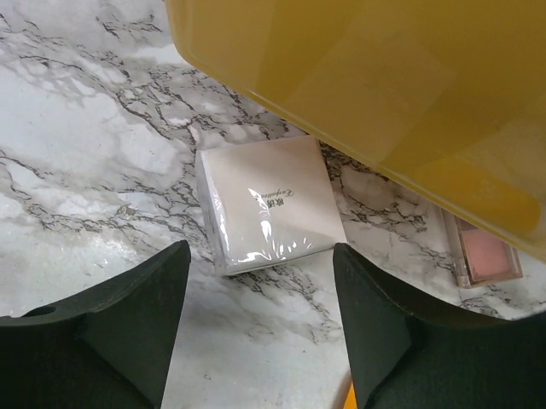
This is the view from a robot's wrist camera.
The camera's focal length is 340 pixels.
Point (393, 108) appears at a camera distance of 3.2 in.
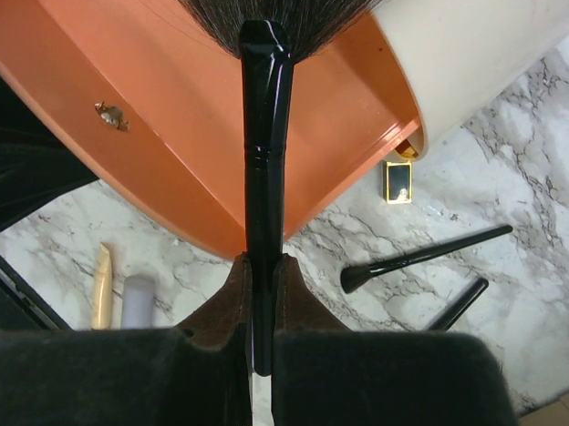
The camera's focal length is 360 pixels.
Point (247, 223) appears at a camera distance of 5.2 in.
